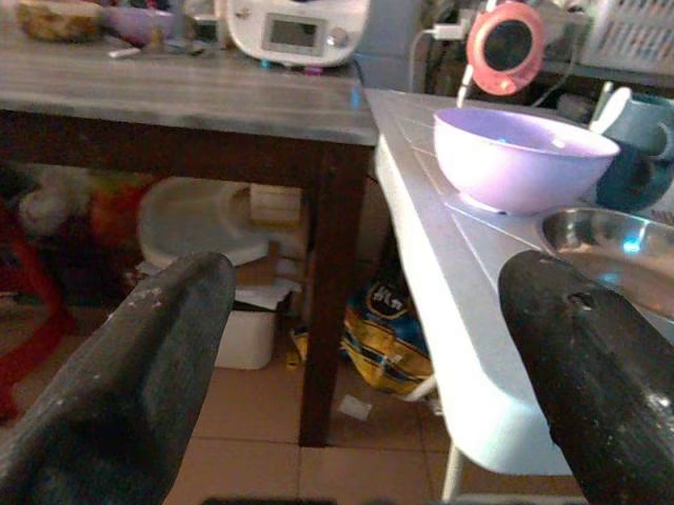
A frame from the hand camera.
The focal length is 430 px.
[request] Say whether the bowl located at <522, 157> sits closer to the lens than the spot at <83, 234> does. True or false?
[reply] true
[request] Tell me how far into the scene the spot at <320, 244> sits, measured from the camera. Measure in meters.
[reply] 0.620
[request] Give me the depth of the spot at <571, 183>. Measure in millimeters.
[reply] 298
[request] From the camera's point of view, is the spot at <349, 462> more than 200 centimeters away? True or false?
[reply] false
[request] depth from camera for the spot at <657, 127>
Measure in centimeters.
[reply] 33.0
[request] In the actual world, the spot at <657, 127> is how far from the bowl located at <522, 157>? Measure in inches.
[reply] 5.2
